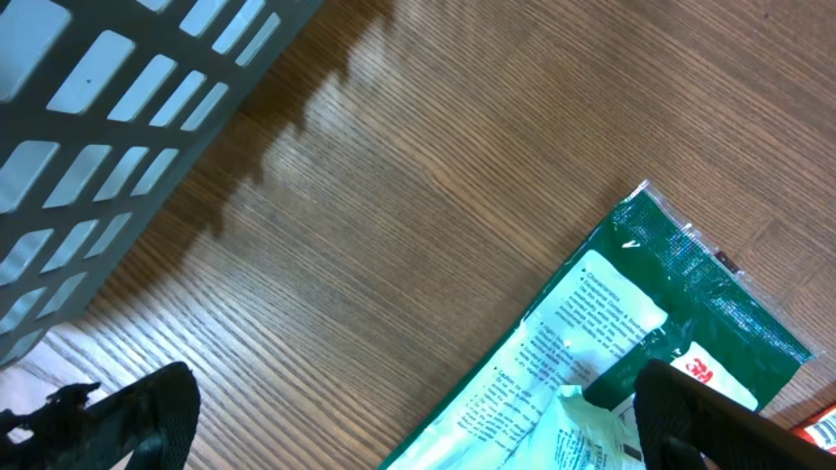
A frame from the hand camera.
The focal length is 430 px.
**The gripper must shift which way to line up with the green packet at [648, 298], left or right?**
right

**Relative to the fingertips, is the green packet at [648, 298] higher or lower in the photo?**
higher

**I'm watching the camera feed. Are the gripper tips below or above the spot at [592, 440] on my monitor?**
above

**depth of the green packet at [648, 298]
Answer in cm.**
about 22.1cm

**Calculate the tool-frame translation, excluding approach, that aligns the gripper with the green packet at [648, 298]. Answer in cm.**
12.0cm right, 5.5cm down

